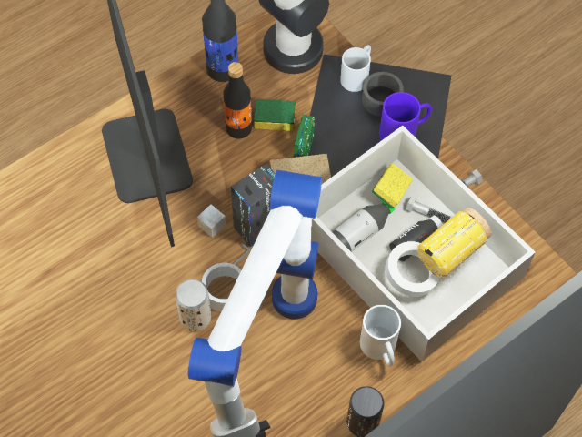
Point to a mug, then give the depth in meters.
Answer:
[402, 113], 2.592 meters

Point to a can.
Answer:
[365,411]

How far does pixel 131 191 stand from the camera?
251.6cm

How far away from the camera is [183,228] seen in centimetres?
248.5

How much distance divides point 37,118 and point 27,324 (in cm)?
126.2

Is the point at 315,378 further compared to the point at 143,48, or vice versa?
the point at 143,48

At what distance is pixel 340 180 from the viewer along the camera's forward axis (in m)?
2.43

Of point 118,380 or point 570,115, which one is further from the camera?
point 570,115

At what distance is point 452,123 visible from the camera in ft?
11.50

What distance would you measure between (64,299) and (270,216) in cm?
64.5

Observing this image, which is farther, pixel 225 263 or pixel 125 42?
pixel 225 263

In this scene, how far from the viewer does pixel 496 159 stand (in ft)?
11.30

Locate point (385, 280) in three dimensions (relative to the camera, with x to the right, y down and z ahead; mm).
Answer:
(200, 133, 2425)

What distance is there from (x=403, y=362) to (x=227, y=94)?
68.6 centimetres

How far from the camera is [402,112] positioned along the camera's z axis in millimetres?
2589

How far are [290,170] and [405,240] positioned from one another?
11.69 inches

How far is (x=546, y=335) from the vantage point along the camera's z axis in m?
1.93

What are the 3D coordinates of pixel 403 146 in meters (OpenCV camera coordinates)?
(0.247, -0.159, 2.507)

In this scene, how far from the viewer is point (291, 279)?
2.26m
